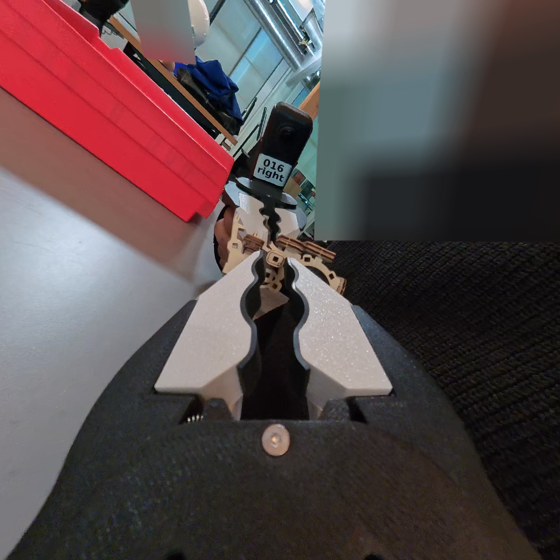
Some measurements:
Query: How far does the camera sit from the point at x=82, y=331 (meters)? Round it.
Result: Around 0.15m.
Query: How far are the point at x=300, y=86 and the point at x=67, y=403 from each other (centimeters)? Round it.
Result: That's roughly 618cm.
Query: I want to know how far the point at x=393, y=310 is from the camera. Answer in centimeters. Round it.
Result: Estimated at 20cm.
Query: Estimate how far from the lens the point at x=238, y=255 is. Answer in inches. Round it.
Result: Somewhere near 6in.
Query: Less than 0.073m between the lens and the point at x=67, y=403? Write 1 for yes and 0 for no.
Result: 0
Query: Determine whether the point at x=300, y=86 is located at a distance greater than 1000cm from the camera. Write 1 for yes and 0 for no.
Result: 0
